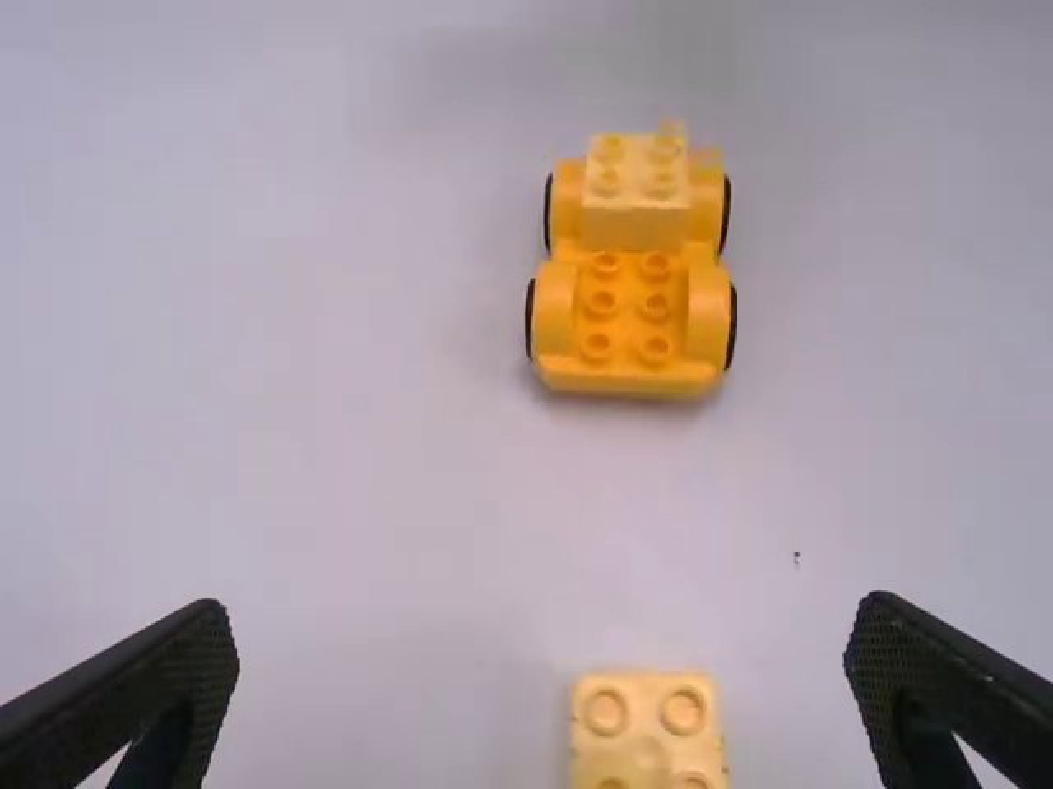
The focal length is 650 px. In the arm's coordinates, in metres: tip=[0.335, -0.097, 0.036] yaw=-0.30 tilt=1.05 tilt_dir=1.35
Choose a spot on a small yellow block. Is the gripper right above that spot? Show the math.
Small yellow block: at (645, 727)
Spot straight below the gripper: (578, 692)
Error right in the picture ≈ 0.014 m
Error up in the picture ≈ -0.007 m
Picture right, in the arm's axes = (cos(yaw), sin(yaw)) = (cos(-0.30), sin(-0.30)) = (0.955, -0.296)
Picture up, in the arm's axes = (-sin(yaw), cos(yaw)) = (0.296, 0.955)
Move = error right * picture right + error up * picture up = 0.014 * (0.955, -0.296) + (-0.007) * (0.296, 0.955) = (0.011, -0.011) m
Target = tip + move = (0.335, -0.097) + (0.011, -0.011) = (0.346, -0.108) m
Length of the move = sqrt(0.011^2 + (-0.011)^2) = 0.016 m
Lined up (within 0.02 m)? 0.016 < 0.02, so yes
